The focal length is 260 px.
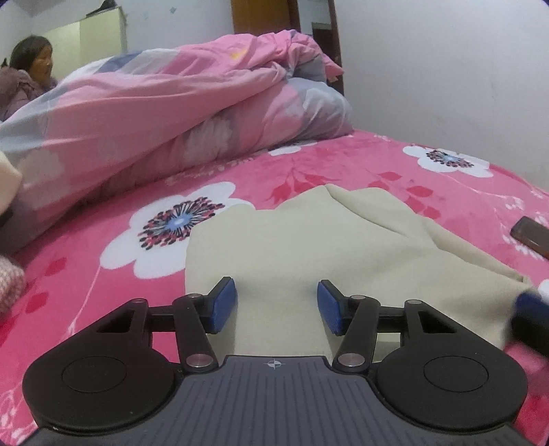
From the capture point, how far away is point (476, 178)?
406mm

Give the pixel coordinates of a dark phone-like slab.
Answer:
(532, 234)

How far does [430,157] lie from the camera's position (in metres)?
0.54

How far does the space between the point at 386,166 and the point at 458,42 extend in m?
1.12

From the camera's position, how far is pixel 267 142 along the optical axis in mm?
652

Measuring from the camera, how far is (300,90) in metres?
0.67

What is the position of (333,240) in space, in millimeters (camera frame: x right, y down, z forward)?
(41, 9, 179)

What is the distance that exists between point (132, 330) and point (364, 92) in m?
1.99

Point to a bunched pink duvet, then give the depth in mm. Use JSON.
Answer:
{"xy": [164, 103], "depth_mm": 403}

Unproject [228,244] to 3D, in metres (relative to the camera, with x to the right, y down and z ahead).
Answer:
(-0.036, 0.013, 0.194)

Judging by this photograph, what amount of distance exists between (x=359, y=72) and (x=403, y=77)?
426 millimetres

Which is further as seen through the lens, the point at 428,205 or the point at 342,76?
the point at 342,76

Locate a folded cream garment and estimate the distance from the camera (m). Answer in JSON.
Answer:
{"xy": [319, 247], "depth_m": 0.174}

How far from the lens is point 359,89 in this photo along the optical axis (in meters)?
1.67

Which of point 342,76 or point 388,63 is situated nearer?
point 388,63

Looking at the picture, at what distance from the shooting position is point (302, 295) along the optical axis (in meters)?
0.15

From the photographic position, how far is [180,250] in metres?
0.32

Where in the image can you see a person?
(31, 69)

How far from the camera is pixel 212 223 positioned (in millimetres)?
228

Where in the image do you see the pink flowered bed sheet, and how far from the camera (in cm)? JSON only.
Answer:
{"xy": [103, 260], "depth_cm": 31.4}

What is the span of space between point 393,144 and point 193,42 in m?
2.23

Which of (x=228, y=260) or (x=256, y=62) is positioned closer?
(x=228, y=260)
